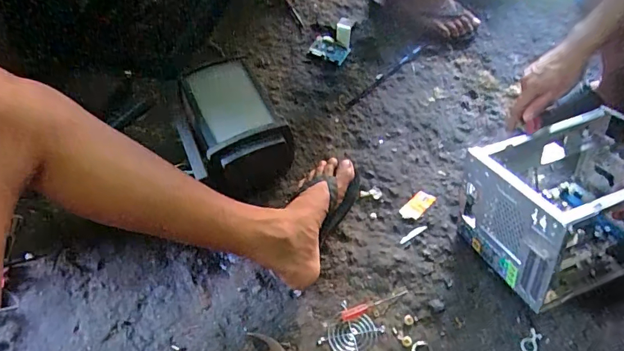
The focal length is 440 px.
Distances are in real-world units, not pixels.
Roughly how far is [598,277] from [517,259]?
0.128 meters

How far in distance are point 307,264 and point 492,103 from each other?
0.567m

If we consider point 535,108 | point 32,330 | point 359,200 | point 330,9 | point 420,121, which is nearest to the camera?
point 32,330

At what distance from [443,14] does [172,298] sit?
842mm

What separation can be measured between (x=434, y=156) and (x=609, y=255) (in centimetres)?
32.8

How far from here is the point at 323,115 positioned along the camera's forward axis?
2.950 ft

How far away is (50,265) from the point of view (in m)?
0.702

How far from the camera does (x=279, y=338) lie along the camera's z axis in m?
0.664

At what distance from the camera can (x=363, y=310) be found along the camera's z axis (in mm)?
688

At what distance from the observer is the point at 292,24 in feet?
3.263

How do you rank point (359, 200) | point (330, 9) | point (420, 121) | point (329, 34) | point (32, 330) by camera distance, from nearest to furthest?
point (32, 330) → point (359, 200) → point (420, 121) → point (329, 34) → point (330, 9)

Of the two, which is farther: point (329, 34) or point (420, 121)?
point (329, 34)

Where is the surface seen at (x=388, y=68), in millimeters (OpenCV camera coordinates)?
(169, -236, 978)

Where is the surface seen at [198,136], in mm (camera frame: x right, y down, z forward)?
(-222, -75, 861)

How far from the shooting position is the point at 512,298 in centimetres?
71.4

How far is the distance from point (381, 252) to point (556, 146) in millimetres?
339

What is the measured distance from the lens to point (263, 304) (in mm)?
696

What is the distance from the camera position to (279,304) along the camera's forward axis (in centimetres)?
69.6

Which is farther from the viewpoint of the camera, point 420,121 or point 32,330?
point 420,121

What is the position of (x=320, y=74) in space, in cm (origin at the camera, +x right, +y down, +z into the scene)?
(1.7, -21.6, 94.6)

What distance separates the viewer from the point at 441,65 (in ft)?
3.286

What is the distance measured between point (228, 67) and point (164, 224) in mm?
342

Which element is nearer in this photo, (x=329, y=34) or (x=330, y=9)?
(x=329, y=34)
